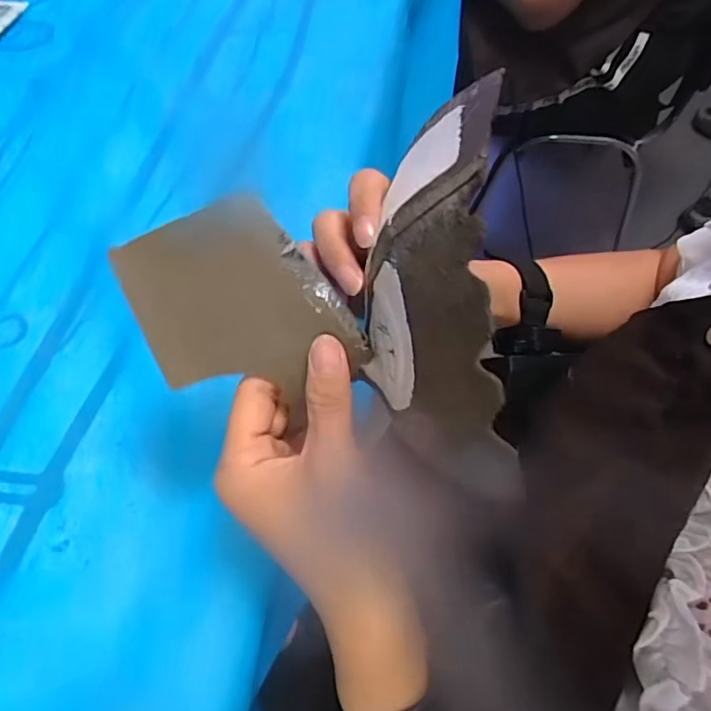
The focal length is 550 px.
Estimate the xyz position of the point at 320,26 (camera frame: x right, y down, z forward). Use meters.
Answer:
(-0.037, -0.349, 0.579)

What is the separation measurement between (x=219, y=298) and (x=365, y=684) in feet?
0.612

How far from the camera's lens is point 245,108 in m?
0.534

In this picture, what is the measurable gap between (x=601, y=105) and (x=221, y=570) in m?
0.908

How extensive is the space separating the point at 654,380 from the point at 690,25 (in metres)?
0.811

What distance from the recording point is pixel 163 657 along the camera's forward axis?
276 millimetres

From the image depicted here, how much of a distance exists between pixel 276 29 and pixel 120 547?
0.531 metres

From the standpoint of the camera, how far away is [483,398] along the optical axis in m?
0.198

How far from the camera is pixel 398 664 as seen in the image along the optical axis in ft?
0.786

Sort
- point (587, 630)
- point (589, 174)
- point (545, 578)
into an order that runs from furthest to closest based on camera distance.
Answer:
point (589, 174), point (545, 578), point (587, 630)

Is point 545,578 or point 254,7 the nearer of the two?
point 545,578

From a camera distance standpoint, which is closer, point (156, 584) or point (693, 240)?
point (156, 584)

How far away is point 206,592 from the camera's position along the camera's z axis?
0.299 m

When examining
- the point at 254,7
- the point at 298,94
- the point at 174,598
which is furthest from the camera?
the point at 254,7

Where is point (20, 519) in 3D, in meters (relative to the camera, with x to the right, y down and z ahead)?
(-0.198, 0.097, 0.322)

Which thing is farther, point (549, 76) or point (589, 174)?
point (589, 174)

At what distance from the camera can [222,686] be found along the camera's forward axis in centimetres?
27.4

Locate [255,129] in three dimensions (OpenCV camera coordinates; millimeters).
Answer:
(-94, -214, 516)

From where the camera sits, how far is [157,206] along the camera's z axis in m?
0.471

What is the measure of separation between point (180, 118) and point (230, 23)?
5.73 inches

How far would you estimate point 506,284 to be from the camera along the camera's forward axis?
361mm

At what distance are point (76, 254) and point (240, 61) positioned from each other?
0.275m

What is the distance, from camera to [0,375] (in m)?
0.376
